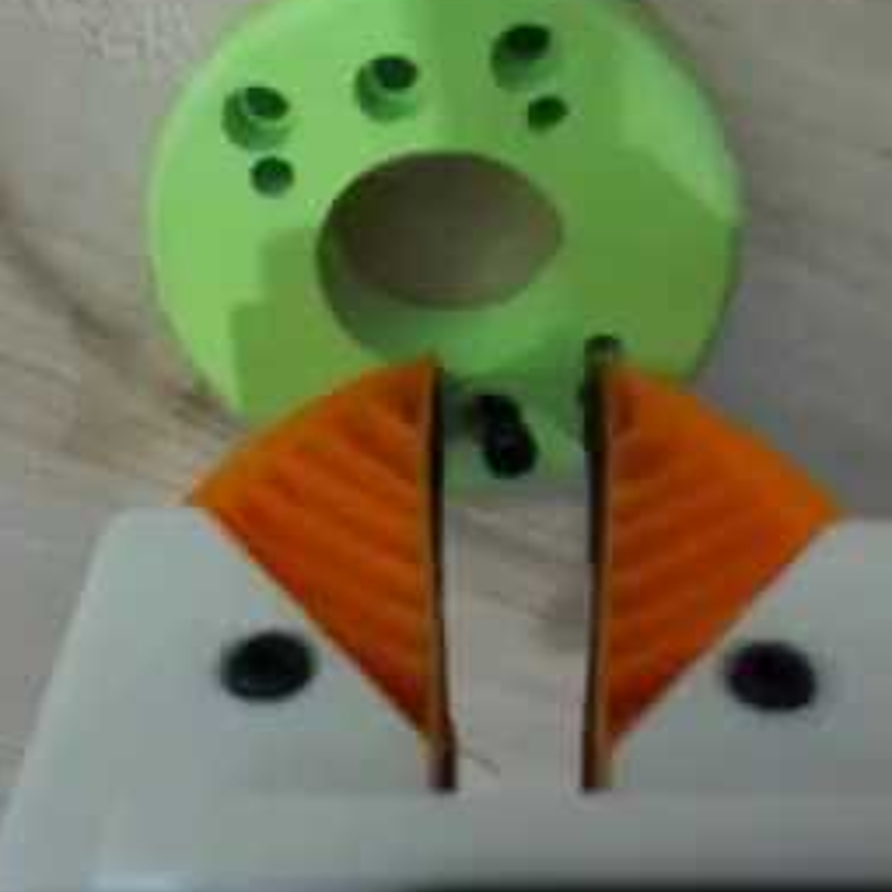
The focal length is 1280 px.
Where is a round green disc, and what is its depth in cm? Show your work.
Location: (439, 43)
Edge pixels: (171, 122), (729, 282)
Size in the image = √((729 − 171)² + (282 − 122)²) = 580 px
True size ≈ 8.4 cm
Depth = focal length × true size / size in the image = 1280 × 8.4 / 580 = 18.5 cm
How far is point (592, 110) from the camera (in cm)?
17.6
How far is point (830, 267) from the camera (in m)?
0.211
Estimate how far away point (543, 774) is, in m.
0.279
